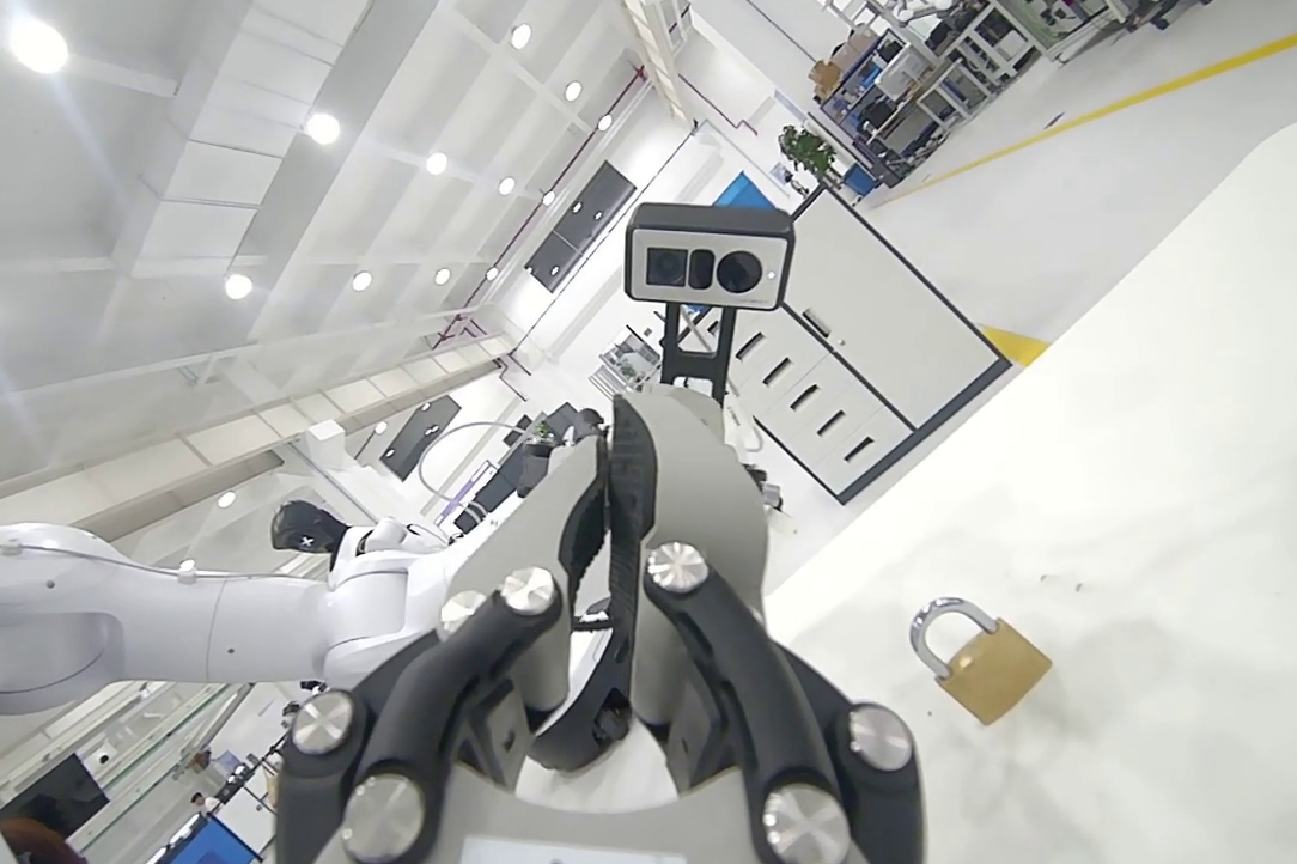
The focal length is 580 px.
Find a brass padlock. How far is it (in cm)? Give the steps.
Pixel: (998, 665)
Opposite edges: (943, 686), (1001, 620)
Apparent span = √((1001 - 943)² + (686 - 620)²) = 88 px
True span ≈ 4.2 cm
Depth = focal length × true span / apparent span = 580 × 4.2 / 88 = 27.7 cm
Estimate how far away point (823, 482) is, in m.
2.15
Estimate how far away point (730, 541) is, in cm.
9.5
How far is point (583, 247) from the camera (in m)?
6.25
